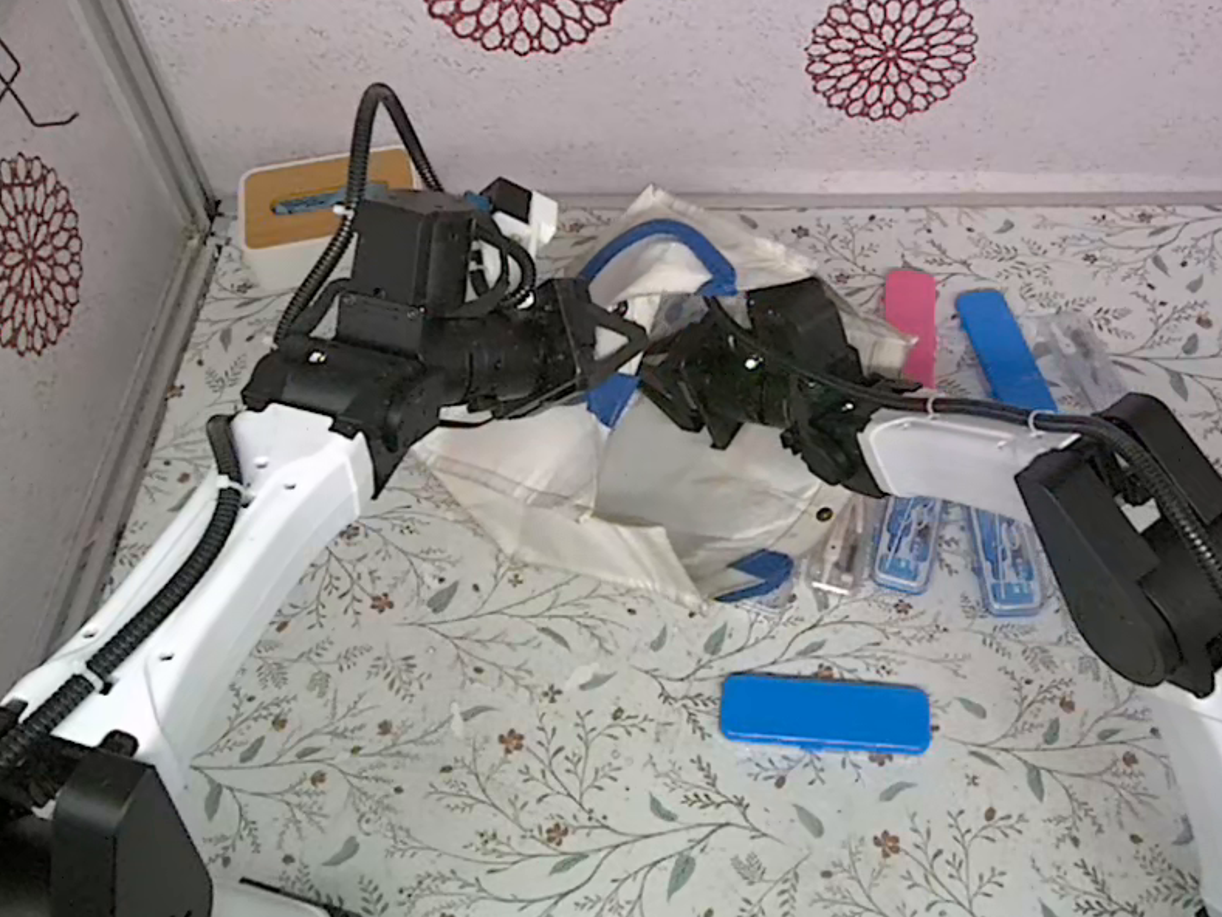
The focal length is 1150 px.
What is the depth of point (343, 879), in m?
0.819
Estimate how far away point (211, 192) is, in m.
1.268
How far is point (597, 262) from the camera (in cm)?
90.0
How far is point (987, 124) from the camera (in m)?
1.226
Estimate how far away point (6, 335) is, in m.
0.950
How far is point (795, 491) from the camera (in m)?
0.926
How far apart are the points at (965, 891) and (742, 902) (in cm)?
15.8
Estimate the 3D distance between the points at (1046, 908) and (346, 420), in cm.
60.6
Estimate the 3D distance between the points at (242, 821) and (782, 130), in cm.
80.7
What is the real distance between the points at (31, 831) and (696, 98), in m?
0.886
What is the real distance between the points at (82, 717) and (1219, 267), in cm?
109.6
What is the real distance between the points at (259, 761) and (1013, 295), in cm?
79.9
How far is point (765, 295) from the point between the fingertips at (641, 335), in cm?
10.4
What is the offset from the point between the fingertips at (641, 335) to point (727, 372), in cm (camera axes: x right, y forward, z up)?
6.1, 9.9, -3.1
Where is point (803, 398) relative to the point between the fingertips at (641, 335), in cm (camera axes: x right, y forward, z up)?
11.3, 2.2, -4.5
